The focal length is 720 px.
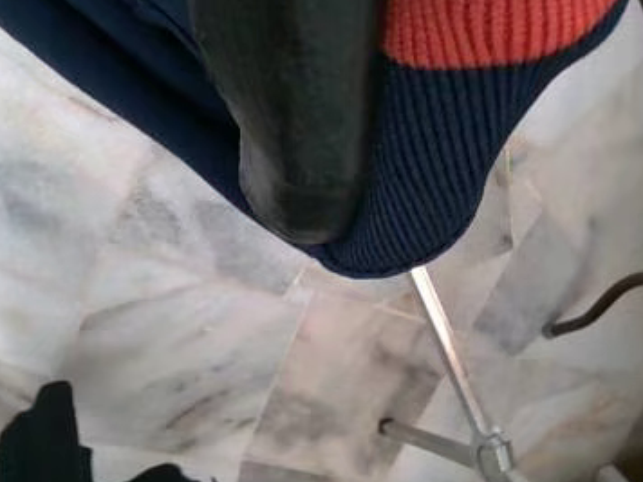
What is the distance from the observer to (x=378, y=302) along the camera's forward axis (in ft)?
3.377

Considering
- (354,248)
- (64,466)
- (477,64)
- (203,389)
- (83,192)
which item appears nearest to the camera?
(477,64)

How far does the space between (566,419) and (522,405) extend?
0.128m

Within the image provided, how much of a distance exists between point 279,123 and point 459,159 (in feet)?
0.059

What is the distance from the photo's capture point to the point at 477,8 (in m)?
0.066

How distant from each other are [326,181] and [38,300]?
843mm

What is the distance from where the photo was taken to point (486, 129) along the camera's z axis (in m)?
0.069

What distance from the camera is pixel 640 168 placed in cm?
108.5

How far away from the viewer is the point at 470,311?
109.8 cm

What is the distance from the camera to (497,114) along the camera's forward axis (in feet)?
0.224

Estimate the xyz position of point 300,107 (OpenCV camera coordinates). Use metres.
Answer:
(-0.002, -0.013, 0.069)

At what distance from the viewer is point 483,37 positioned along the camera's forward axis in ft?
0.217

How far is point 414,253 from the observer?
0.312 feet

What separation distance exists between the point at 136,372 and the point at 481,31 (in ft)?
3.074

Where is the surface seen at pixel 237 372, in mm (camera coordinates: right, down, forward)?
(-118, 185, 1003)

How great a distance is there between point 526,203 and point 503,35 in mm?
1009

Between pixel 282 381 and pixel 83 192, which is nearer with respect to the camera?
pixel 83 192

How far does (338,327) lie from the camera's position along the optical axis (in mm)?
1026

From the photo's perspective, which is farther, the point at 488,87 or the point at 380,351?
the point at 380,351

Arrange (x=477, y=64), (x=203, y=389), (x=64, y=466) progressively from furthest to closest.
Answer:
(x=203, y=389) → (x=64, y=466) → (x=477, y=64)

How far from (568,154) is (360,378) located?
442mm

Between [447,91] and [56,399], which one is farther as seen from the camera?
[56,399]

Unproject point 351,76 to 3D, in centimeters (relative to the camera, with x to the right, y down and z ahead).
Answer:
(0.3, -1.5, 6.8)
